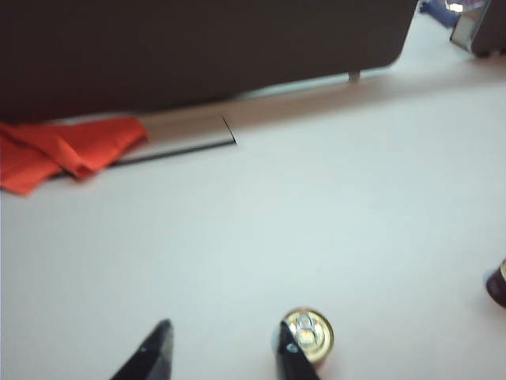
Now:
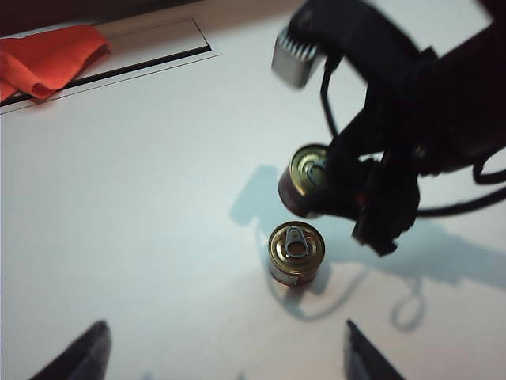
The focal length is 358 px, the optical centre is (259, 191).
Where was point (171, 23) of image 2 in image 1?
[202, 118]
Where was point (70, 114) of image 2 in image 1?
[107, 193]
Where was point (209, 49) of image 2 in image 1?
[234, 142]
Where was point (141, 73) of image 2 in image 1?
[173, 159]
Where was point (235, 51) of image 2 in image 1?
[257, 145]
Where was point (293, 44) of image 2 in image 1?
moved
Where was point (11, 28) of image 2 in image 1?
[63, 115]
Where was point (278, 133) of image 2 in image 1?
[293, 221]
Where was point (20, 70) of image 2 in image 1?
[69, 152]
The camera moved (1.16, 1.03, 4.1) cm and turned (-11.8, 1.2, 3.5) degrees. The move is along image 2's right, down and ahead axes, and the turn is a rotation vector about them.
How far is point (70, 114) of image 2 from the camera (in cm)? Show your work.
In image 1: (107, 193)
Lens distortion: small
With the camera's turn undone = (107, 193) rotated by (11.8, -1.2, -3.5) degrees = (93, 128)
Disparity in x = 93 - 70 = 23 px
Pixels from centre = 93 - 259 = -166 px
Depth = (focal length · move right - pixels from centre · move ahead) / disparity = (358 · 1.16 - (-166) · 4.1) / 23 = (415.28 - (-680.6)) / 23 = 1095.88 / 23 = 47.6 cm
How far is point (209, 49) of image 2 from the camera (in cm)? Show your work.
In image 1: (234, 142)
Lens distortion: small
With the camera's turn undone = (234, 142) rotated by (11.8, -1.2, -3.5) degrees = (220, 65)
Disparity in y = 65 - 49 = 16 px
Pixels from centre = 65 - 191 = -126 px
Depth = (focal length · move down - pixels from centre · move ahead) / disparity = (358 · 1.03 - (-126) · 4.1) / 16 = (368.74 - (-516.6)) / 16 = 885.34 / 16 = 55.3 cm
